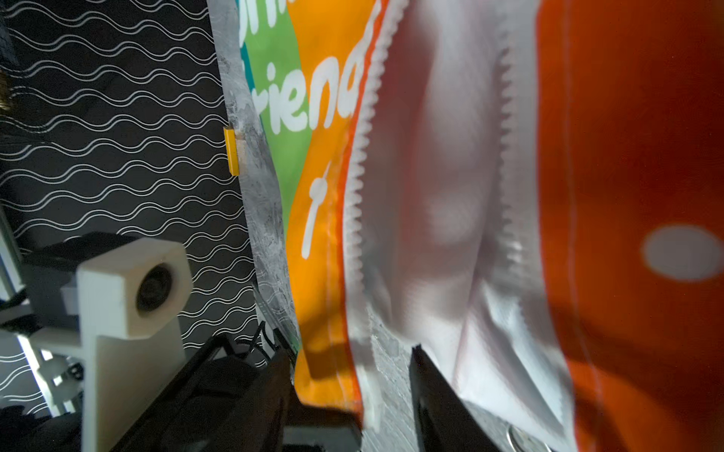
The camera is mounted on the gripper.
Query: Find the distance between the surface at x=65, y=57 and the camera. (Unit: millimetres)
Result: About 443 millimetres
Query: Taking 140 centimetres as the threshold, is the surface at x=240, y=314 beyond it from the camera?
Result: Nope
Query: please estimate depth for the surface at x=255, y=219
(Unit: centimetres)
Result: About 50.2 centimetres
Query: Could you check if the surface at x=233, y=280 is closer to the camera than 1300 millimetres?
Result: Yep
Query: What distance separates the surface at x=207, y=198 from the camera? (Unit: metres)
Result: About 0.595 metres
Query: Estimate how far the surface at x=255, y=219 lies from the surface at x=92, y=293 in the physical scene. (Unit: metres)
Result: About 0.423 metres
